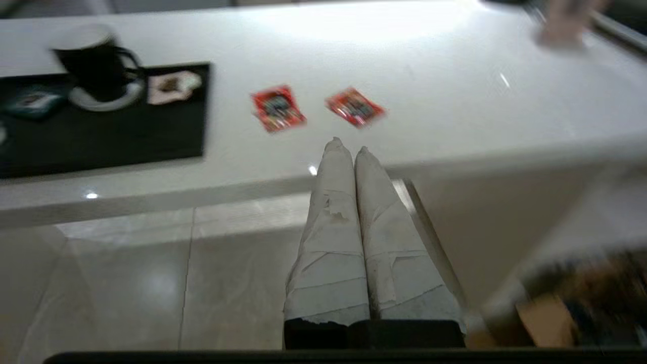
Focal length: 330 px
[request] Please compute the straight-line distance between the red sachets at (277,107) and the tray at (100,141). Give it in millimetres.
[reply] roughly 263 millimetres
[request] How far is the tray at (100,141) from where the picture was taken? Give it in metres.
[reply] roughly 0.471 metres
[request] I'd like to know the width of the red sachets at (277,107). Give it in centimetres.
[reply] roughly 6.7 centimetres
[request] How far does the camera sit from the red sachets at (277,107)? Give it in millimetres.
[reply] roughly 522 millimetres
